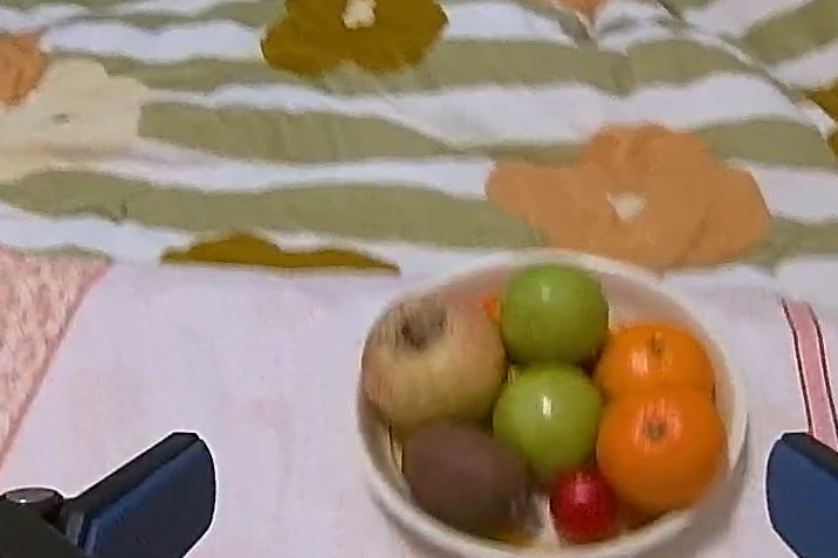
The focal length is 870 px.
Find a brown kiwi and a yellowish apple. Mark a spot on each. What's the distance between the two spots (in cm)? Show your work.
Brown kiwi: at (468, 476), depth: about 38.4 cm
Yellowish apple: at (431, 359), depth: about 41.6 cm
Difference across the image: about 5.3 cm
Depth difference = 41.6 - 38.4 = 3.2 cm
Total distance = sqrt(difference across the image^2 + depth difference^2) = sqrt(5.3^2 + 3.2^2) = 6.2 cm
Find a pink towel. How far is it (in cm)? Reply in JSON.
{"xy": [238, 406], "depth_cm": 47.8}
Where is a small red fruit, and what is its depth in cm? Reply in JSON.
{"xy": [583, 505], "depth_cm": 38.9}
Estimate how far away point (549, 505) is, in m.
0.417
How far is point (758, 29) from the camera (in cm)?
113.7
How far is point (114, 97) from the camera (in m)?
1.052
